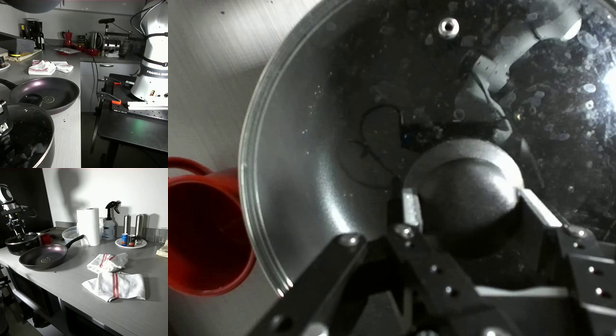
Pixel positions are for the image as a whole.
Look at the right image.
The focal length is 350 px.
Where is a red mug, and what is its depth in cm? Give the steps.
Position in the image: (197, 234)
Edge pixels: (176, 157), (205, 296)
Apparent size = √((205 - 176)² + (296 - 157)²) = 142 px
Physical size ≈ 11.8 cm
Distance from the camera = focal length × physical size / apparent size = 350 × 11.8 / 142 = 29.1 cm
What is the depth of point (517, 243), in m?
0.169
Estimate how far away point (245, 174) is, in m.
0.193
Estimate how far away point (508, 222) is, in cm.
15.4
